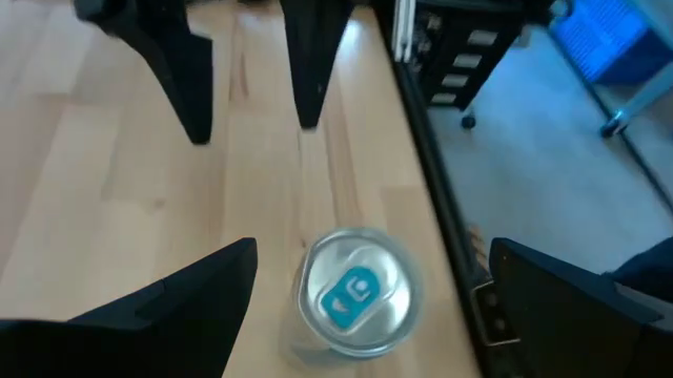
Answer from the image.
How far apart are the jaw tips and the can at pixel (355, 297)? No need to be exact. Tell me briefly.
1 inch away.

